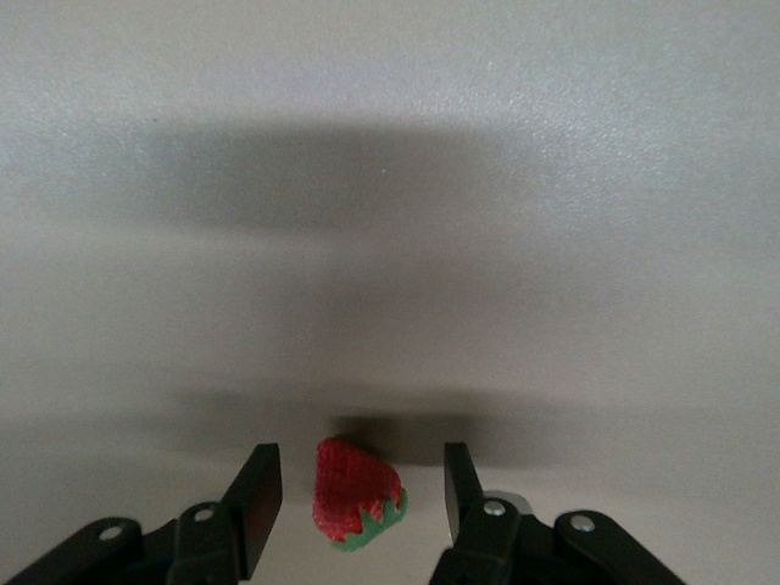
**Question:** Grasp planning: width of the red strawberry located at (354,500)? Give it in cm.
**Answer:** 3.1 cm.

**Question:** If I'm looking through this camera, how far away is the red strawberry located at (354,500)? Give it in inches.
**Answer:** 6.0 in.

